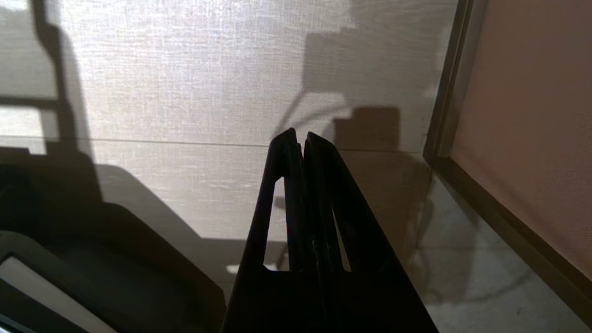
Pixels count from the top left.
- In this picture, how far from the camera is pixel column 45, row 55 (centimetres)?
- 42.7 centimetres
- Quick one: depth of pixel column 177, row 143 (centimetres)?
- 47.5 centimetres
- How far into the scene is pixel column 520, row 302, counting from the camera (centimetres)?
- 60.1 centimetres
- How far is pixel column 170, row 93 from where the picture was taken (centimetres)?
- 45.2 centimetres
